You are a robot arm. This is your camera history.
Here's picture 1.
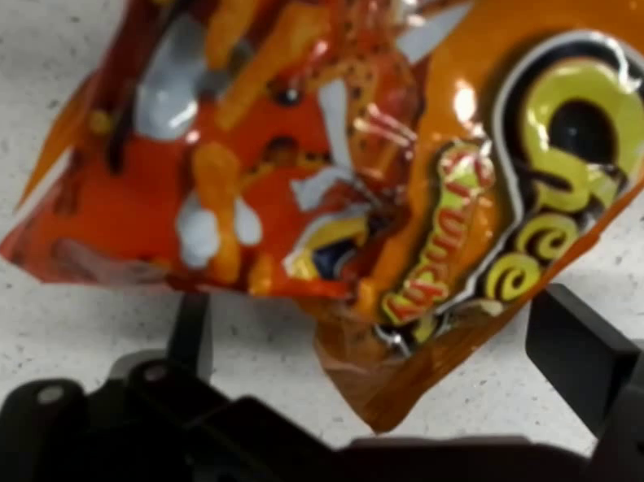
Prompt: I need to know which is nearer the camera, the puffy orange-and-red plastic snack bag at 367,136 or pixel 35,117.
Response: Looking at the puffy orange-and-red plastic snack bag at 367,136 and pixel 35,117, the camera sits closer to the puffy orange-and-red plastic snack bag at 367,136.

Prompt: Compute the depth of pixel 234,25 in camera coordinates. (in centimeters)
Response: From the lens, pixel 234,25 is about 8.4 cm away.

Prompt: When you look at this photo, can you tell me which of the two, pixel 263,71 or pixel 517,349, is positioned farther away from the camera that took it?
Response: Of pixel 263,71 and pixel 517,349, the one with the larger depth is pixel 517,349.

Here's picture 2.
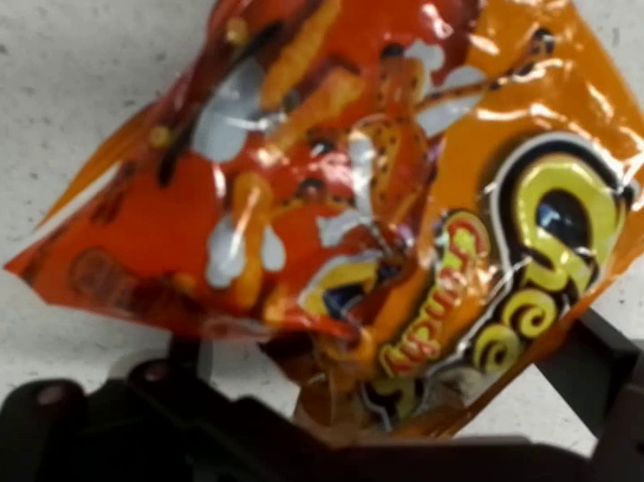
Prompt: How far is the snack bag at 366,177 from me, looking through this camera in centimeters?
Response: In this image, the depth of the snack bag at 366,177 is roughly 11.1 cm.

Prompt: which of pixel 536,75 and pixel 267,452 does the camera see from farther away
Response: Between pixel 536,75 and pixel 267,452, the one lying at greater depth is pixel 536,75.

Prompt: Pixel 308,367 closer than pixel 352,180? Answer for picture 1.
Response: no

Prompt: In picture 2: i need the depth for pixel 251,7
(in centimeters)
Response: The z-distance from the camera to pixel 251,7 is 10.4 cm.

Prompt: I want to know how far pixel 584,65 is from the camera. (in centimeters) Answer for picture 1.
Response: The image puts pixel 584,65 at a depth of 9.4 cm.

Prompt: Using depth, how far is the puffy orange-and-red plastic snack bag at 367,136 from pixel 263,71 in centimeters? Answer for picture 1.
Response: The distance from the puffy orange-and-red plastic snack bag at 367,136 to pixel 263,71 is 1.9 cm.

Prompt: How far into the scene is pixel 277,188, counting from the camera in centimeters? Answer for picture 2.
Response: The distance from the camera to pixel 277,188 is 10.9 cm.

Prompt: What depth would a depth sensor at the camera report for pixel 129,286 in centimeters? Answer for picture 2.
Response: The distance between the lens and pixel 129,286 is 11.3 cm.

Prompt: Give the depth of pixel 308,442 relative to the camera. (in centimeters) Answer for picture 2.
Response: The camera sees pixel 308,442 at a depth of 9.0 cm.

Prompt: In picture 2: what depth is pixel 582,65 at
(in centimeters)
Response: Measured from the camera, pixel 582,65 is 11.3 cm away.

